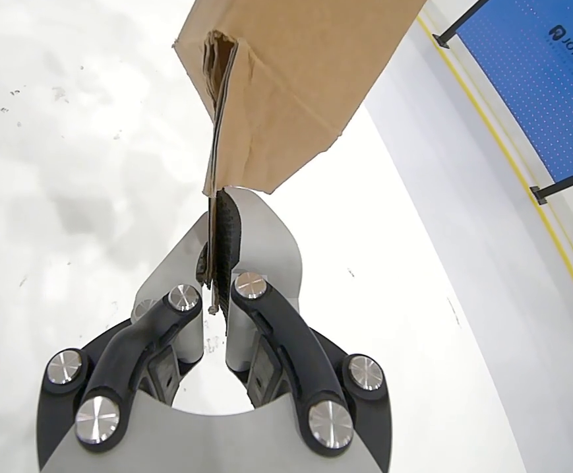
| the point at 546,33 depth value | 214.1 centimeters. |
| the point at 451,353 / the point at 405,379 distance | 7.9 centimeters. |
| farther from camera (the point at 181,71 vs the point at 216,260) | The point at 181,71. |
| Distance (the point at 181,71, the point at 506,57) | 285.6 centimeters. |
| sensor-to-point at 506,57 distance | 235.9 centimeters. |
| the point at 405,379 depth (from camera) | 33.2 centimeters. |
| the point at 451,353 z distance from camera | 37.9 centimeters. |
